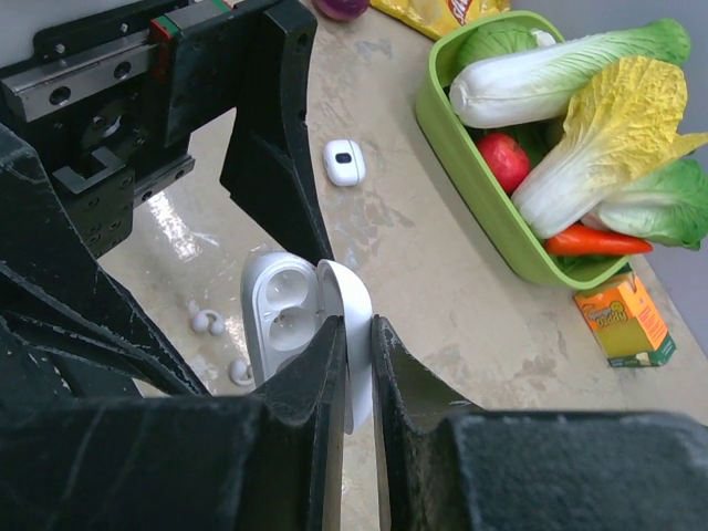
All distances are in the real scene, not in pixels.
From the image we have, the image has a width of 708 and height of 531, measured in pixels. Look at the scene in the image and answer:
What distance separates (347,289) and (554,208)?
40.4 centimetres

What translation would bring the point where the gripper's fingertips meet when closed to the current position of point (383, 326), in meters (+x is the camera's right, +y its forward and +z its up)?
(0.007, -0.021, 0.002)

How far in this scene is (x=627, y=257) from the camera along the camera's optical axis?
0.554 metres

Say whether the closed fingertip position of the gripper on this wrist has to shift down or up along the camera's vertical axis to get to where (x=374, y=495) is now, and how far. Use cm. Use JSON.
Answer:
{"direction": "down", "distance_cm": 20.2}

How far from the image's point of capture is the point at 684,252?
2.144 feet

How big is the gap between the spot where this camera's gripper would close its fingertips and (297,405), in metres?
0.076

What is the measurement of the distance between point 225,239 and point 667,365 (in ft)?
2.190

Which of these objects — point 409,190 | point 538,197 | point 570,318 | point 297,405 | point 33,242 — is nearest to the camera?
point 297,405

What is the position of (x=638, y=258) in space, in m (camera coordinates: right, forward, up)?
(0.444, 0.694, 0.022)

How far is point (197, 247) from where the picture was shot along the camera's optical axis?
41.5 cm

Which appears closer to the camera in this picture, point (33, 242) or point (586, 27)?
point (33, 242)

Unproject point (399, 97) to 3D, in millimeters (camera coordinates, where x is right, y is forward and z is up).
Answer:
(48, 565, 227)

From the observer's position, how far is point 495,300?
1.801 feet

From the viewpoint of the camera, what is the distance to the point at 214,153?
0.444m

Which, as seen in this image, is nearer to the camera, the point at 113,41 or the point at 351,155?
the point at 113,41

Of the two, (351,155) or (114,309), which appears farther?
(351,155)

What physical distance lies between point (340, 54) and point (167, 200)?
0.288m

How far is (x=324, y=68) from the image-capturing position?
0.527m

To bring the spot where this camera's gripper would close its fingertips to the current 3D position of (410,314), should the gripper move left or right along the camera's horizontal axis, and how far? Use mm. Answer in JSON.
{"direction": "right", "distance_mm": 56}

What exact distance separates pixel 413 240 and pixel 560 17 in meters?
0.418

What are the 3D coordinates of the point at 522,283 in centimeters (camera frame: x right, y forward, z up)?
(21.2, 57.5, -1.5)

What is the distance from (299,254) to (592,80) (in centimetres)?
40.8

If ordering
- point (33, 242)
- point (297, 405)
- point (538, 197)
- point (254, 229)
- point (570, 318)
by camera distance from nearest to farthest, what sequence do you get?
point (297, 405)
point (33, 242)
point (254, 229)
point (538, 197)
point (570, 318)

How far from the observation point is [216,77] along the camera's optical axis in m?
0.157

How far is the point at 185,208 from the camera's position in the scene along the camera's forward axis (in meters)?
0.419

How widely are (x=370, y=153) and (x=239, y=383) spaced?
0.301 metres

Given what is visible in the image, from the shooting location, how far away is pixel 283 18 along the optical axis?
152 millimetres
